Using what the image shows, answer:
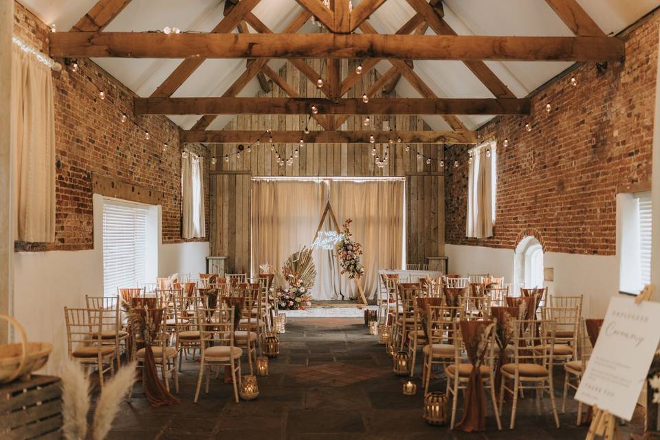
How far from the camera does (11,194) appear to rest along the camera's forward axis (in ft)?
9.91

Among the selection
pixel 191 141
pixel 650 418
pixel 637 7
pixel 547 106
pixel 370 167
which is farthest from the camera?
pixel 370 167

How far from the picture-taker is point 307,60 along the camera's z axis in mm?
15070

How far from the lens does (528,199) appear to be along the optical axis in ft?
31.3

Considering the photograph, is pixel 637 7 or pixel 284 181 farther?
pixel 284 181

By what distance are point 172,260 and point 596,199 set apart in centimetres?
798

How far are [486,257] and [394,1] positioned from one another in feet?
17.6

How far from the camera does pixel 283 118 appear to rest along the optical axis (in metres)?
15.0

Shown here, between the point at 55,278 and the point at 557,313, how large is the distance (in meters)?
6.52

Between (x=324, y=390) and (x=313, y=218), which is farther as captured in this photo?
(x=313, y=218)

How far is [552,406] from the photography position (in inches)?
211

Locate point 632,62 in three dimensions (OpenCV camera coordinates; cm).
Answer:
(340, -177, 641)

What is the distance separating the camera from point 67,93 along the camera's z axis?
6949 millimetres

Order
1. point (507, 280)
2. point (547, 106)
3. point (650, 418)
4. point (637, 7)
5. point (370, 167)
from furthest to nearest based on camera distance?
point (370, 167) > point (507, 280) > point (547, 106) > point (637, 7) > point (650, 418)

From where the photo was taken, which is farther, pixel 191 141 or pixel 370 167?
pixel 370 167

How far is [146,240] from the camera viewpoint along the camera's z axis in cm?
1051

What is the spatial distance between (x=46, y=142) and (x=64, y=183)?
0.81 meters

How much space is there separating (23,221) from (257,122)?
9.80 metres

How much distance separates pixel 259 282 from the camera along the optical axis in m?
8.64

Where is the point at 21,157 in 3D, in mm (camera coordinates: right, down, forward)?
(-3055, -616, 5648)

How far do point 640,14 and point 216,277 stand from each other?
24.3ft

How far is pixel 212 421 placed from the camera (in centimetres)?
522

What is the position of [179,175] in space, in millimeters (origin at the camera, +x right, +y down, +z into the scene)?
(-3257, -961, 12359)
